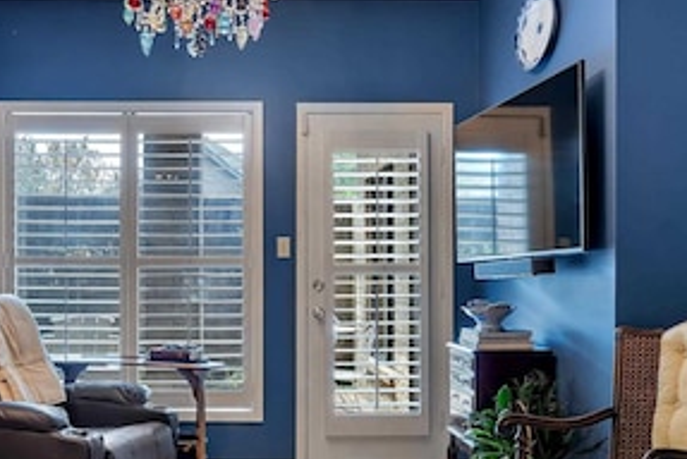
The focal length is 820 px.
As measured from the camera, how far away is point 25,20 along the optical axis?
4.63 m

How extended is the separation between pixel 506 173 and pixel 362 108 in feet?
4.29

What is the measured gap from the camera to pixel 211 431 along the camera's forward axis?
182 inches

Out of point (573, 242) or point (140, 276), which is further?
point (140, 276)

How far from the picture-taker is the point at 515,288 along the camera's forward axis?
169 inches

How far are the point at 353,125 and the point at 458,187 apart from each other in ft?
2.65

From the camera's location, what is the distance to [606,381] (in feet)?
10.4

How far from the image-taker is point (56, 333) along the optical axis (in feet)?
15.0

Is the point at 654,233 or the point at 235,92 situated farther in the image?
the point at 235,92

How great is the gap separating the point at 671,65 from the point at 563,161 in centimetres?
49

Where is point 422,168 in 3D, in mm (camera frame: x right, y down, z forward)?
(439, -342, 4797)

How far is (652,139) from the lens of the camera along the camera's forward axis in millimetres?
3121

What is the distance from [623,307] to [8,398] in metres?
2.53

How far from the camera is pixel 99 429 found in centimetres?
369

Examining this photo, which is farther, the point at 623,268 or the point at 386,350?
the point at 386,350

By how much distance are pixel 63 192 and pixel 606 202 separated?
9.71 ft

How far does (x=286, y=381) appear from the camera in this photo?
4680mm

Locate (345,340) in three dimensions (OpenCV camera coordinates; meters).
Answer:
(0.00, 0.64, 4.68)

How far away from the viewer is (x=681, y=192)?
3119 millimetres

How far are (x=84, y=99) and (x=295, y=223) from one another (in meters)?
1.40

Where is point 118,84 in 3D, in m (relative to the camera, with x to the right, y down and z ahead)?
(-1.29, -0.82, 4.65)
